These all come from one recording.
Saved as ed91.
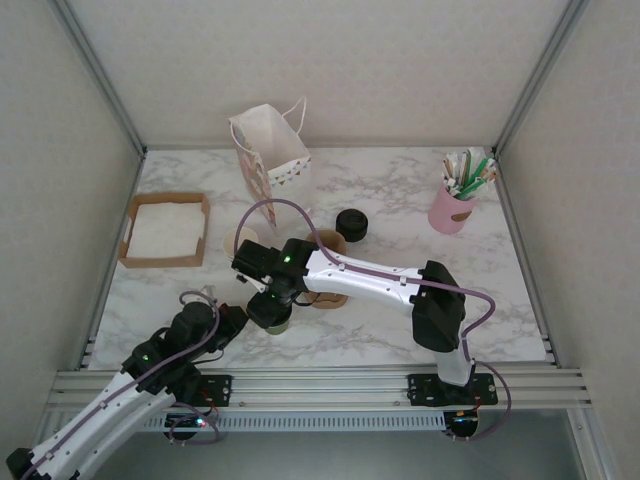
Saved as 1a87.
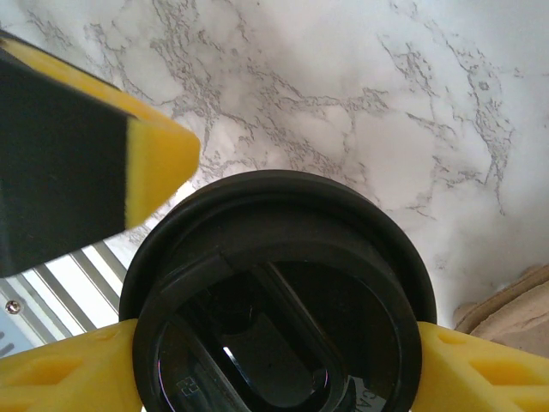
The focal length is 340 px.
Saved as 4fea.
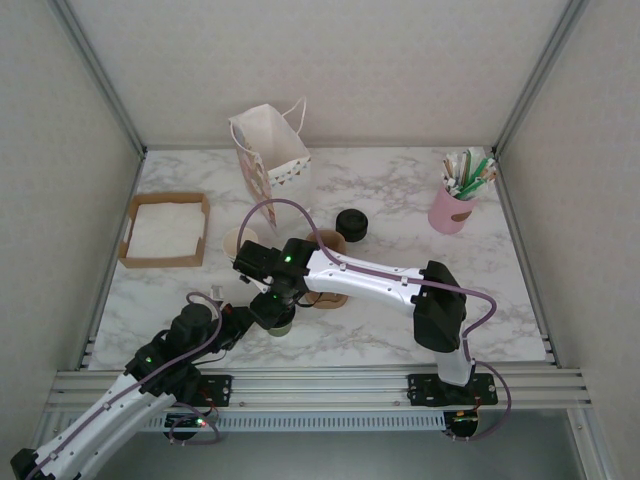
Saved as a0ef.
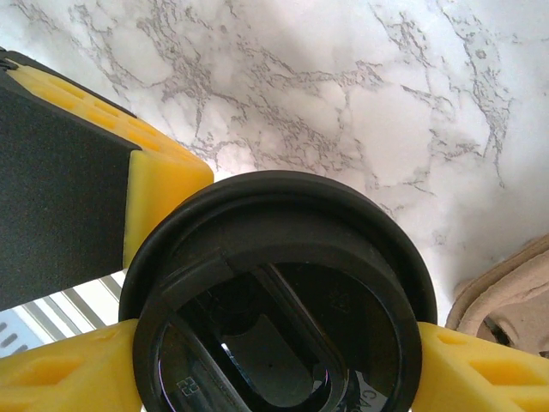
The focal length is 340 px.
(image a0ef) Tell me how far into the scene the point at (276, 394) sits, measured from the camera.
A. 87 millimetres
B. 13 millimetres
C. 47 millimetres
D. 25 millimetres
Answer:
A. 87 millimetres
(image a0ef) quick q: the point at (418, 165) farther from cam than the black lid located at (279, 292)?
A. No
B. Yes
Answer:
B. Yes
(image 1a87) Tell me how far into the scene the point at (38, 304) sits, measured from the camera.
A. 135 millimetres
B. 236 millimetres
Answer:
B. 236 millimetres
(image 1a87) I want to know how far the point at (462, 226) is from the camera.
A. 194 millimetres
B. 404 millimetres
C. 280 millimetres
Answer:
A. 194 millimetres
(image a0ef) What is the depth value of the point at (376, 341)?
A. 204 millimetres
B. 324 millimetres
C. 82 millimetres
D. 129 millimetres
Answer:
C. 82 millimetres
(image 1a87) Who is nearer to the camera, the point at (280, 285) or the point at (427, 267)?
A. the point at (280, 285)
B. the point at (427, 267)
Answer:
A. the point at (280, 285)
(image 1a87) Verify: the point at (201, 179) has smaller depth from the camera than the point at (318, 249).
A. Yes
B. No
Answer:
B. No
